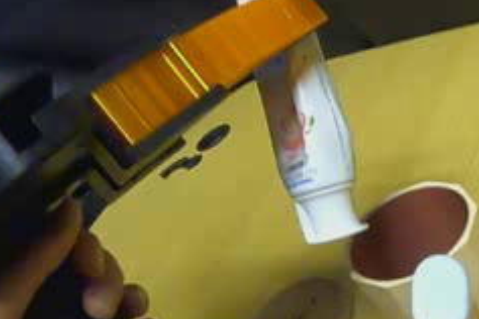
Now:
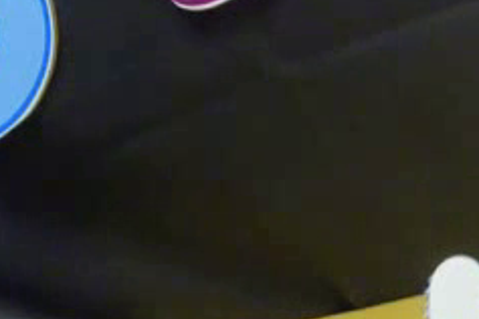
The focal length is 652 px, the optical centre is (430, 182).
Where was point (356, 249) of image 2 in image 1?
[380, 4]
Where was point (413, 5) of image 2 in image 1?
out of view
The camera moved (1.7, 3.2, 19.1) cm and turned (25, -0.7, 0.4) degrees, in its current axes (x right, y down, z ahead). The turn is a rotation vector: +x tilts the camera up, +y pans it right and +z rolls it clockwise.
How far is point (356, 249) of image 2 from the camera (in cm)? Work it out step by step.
Same point in image 1: (380, 4)
Lens distortion: too large to triangulate
Estimated depth ≈ 54.8 cm
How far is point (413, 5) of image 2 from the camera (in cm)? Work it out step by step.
Same point in image 1: out of view, so can't triangulate
Estimated depth ≈ 41.4 cm
